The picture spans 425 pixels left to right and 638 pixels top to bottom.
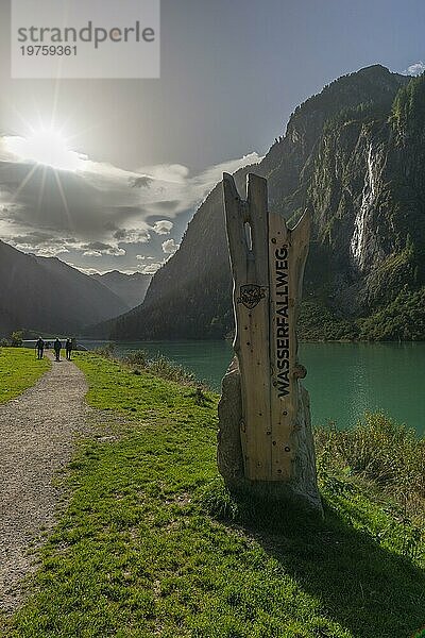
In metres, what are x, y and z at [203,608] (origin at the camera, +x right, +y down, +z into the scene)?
(-0.09, 2.85, 4.62)

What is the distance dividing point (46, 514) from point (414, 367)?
50.6 meters

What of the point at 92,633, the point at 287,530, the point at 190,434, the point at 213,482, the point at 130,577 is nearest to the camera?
the point at 92,633

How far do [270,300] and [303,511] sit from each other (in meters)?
3.04

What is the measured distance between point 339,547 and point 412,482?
5.83 meters

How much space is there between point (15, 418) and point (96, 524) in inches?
337

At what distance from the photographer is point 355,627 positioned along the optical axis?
4.51 m

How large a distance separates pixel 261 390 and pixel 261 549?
211 cm

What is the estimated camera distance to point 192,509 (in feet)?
22.6

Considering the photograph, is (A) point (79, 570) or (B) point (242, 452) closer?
(A) point (79, 570)

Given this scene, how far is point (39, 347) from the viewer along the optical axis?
34906 millimetres

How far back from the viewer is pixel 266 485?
6.88 meters

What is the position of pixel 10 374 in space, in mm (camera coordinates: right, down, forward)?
(-10286, 2835, 23906)

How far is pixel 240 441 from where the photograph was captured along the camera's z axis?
7160 mm

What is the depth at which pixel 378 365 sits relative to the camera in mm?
54250

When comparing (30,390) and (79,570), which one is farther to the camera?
(30,390)

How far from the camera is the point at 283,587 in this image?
5.03m

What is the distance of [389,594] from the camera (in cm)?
508

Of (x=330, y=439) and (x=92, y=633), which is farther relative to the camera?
(x=330, y=439)

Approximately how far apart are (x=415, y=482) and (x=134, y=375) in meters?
16.3

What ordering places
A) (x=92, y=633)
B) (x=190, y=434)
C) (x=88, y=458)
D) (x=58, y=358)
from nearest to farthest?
(x=92, y=633), (x=88, y=458), (x=190, y=434), (x=58, y=358)

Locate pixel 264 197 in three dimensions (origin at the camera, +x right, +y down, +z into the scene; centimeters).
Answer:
(80, -189, 731)

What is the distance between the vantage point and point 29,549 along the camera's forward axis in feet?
19.4
